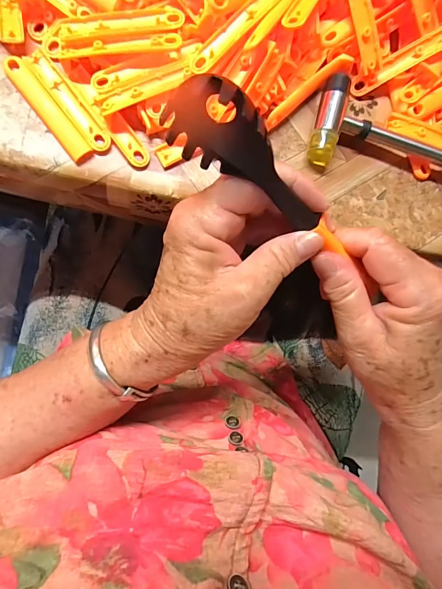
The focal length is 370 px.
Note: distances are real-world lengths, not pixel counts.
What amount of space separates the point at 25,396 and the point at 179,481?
0.333 ft

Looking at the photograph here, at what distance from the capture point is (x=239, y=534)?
7.72 inches

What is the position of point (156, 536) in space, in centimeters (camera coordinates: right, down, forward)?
(-3.2, 11.9, 18.1)

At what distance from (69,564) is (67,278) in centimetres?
27.6

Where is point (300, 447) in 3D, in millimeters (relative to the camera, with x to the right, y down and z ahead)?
(63, 122, 295)

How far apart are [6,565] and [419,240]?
0.316m

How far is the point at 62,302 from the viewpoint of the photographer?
1.235ft

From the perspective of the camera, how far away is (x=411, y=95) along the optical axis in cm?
27.3

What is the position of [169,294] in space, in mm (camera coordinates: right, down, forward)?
(-27, 0, 192)

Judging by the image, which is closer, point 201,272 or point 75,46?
point 201,272

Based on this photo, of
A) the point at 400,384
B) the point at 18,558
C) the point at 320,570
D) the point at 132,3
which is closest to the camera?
the point at 18,558

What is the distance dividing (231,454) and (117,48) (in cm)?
25.5

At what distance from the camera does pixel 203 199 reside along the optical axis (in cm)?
18.8

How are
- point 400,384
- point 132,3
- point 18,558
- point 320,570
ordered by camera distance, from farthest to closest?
point 132,3 > point 400,384 > point 320,570 > point 18,558

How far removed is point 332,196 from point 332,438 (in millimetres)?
278

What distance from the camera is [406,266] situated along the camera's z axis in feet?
0.653

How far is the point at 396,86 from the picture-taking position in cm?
27.6

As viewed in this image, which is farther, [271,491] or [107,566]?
[271,491]

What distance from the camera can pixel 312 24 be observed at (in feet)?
0.812

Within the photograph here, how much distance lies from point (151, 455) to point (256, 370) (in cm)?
23.4

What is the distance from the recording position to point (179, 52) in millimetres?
243

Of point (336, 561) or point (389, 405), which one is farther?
point (389, 405)

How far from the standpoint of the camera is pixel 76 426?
0.211 m
